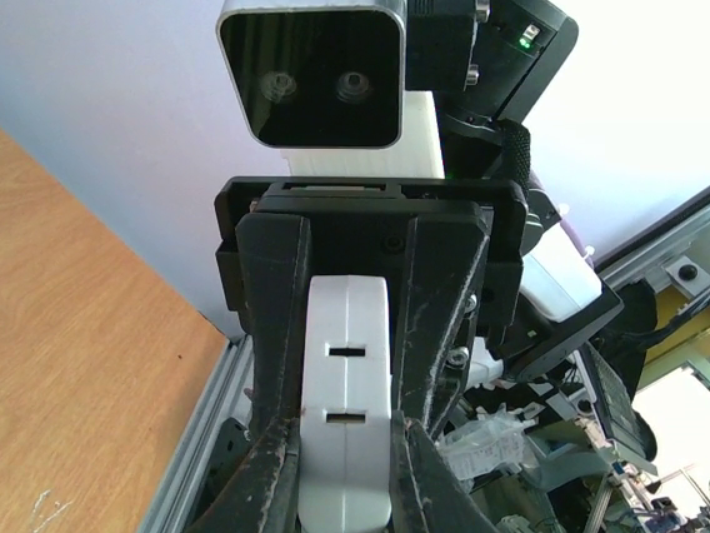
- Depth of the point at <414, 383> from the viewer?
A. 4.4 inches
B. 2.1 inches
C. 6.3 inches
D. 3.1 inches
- A.
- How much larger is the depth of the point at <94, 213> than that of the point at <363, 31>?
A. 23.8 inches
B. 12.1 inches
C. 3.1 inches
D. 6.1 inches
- A.
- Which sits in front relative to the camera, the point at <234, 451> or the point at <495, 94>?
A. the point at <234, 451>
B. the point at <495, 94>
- B.
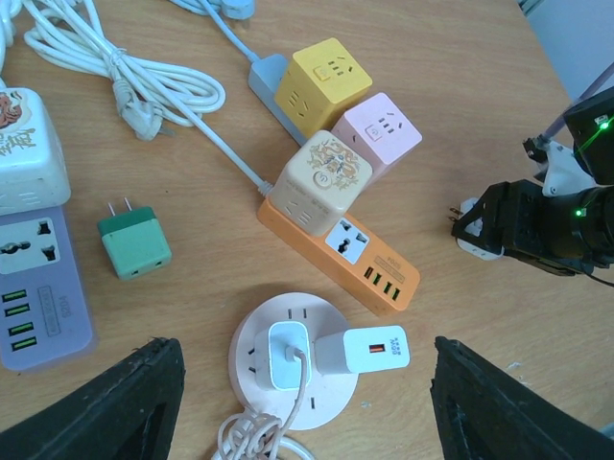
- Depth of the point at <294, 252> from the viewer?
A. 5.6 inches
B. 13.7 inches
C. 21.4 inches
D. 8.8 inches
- B.
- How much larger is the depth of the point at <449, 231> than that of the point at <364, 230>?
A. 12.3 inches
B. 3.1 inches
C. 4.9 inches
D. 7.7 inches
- B.
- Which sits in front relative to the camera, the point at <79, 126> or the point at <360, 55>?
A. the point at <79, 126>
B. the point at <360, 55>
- A.
